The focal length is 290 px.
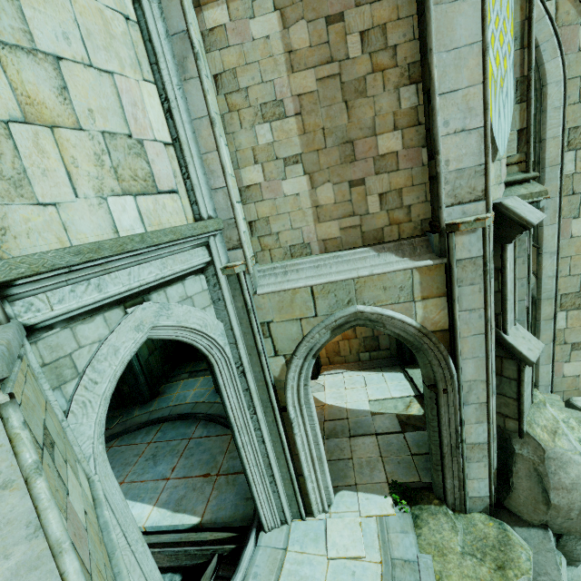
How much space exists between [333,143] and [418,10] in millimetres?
2189

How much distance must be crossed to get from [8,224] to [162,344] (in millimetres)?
13539

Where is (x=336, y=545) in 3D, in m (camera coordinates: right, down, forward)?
(0.98, 5.45, 6.21)

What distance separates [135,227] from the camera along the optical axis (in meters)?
4.08

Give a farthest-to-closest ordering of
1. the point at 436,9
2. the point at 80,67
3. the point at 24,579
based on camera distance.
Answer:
the point at 436,9, the point at 80,67, the point at 24,579

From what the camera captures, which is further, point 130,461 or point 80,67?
point 130,461

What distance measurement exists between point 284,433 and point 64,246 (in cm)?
533

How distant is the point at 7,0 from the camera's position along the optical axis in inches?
118

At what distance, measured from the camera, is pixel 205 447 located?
32.6 feet

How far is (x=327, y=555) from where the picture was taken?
239 inches

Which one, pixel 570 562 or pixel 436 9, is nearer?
pixel 436 9

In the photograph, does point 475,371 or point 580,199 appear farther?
point 580,199

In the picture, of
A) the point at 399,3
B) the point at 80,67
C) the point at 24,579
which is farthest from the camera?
the point at 399,3

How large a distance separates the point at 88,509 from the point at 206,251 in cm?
366

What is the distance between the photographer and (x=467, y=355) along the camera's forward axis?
5367 mm

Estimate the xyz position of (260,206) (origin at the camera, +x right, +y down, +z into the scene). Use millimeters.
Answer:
(-583, -1609, 5566)

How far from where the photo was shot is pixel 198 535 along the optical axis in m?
7.32

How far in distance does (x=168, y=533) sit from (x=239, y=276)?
7266 millimetres

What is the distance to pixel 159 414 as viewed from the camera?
1221cm

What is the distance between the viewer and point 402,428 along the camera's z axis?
898cm

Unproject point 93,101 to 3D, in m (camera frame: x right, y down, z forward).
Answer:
(-2.49, -2.40, 3.68)

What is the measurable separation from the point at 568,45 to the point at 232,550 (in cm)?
1614

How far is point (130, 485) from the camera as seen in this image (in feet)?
29.7
